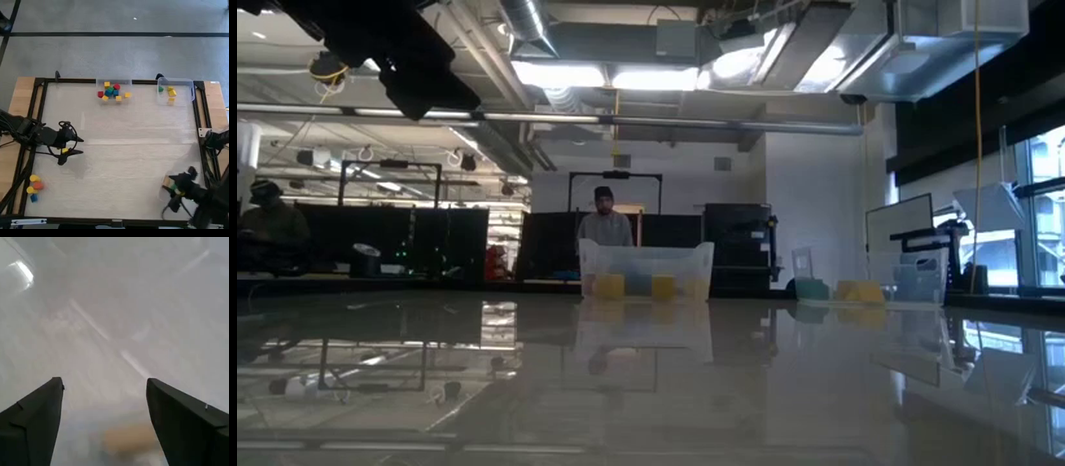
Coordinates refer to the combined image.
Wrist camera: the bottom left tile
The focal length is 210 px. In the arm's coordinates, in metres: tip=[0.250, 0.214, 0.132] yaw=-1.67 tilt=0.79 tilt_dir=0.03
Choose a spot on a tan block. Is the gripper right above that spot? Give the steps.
Tan block: at (129, 440)
Spot straight below the gripper: (111, 417)
Error right in the picture: about 0.018 m
Error up in the picture: about -0.024 m
Picture right, in the arm's axes = (cos(yaw), sin(yaw)) = (cos(-1.67), sin(-1.67)) = (-0.099, -0.995)
Picture up, in the arm's axes = (-sin(yaw), cos(yaw)) = (0.995, -0.099)
Move = error right * picture right + error up * picture up = 0.018 * (-0.099, -0.995) + (-0.024) * (0.995, -0.099) = (-0.026, -0.016) m
Goal = tip + move = (0.250, 0.214) + (-0.026, -0.016) = (0.224, 0.198) m
Length of the move = sqrt((-0.026)^2 + (-0.016)^2) = 0.031 m
Lined up (within 0.02 m)? 0.031 >= 0.02, so no
